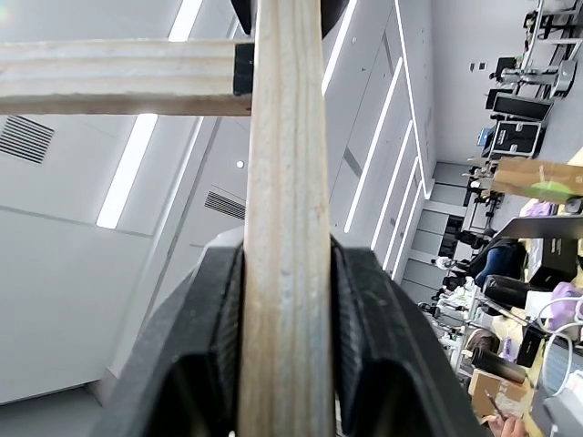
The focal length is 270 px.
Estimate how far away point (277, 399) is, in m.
0.064
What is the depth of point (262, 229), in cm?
7.5
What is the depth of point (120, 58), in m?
0.125
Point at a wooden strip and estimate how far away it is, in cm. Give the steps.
Pixel: (138, 76)
Edges: (125, 41), (125, 112)
Size in the image = 112 − 41 = 71 px
True size ≈ 3.4 cm
Depth = focal length × true size / size in the image = 270 × 3.4 / 71 = 12.9 cm
